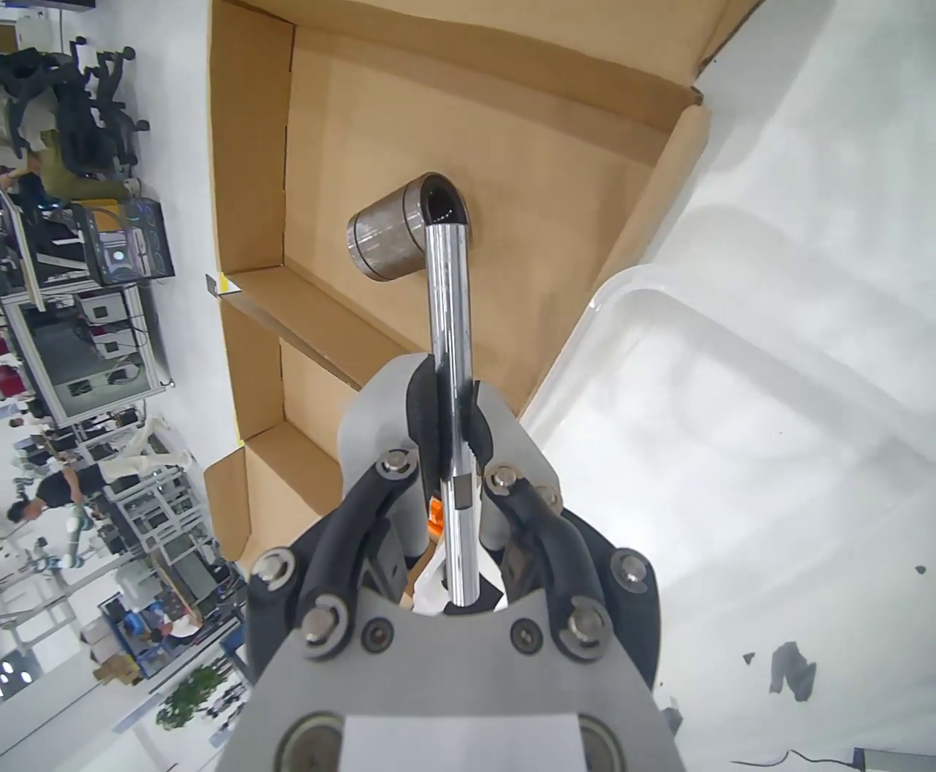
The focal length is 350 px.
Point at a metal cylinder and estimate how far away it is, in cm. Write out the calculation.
Location: (388, 232)
Endpoints: (354, 261), (461, 198)
Size in pixels = √((461 - 354)² + (261 - 198)²) = 124 px
Real size ≈ 8.2 cm
Distance = focal length × real size / size in pixels = 350 × 8.2 / 124 = 23.1 cm
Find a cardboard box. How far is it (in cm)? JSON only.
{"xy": [567, 121], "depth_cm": 18.1}
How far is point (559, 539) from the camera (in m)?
0.072
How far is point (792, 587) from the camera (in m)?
0.206
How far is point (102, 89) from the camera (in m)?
1.747
